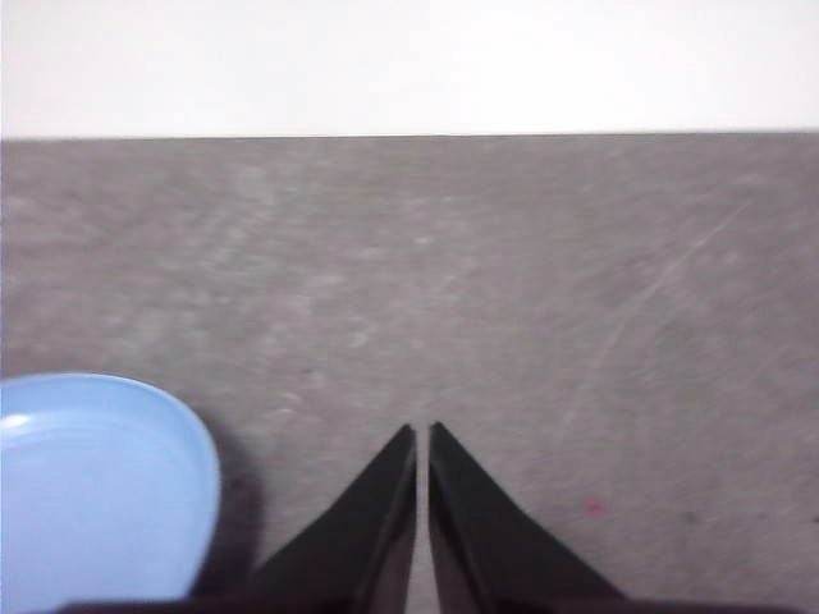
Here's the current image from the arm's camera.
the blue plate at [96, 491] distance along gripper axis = 11 centimetres.
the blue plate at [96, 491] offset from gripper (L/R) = 15 centimetres left.
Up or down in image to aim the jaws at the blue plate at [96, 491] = Down.
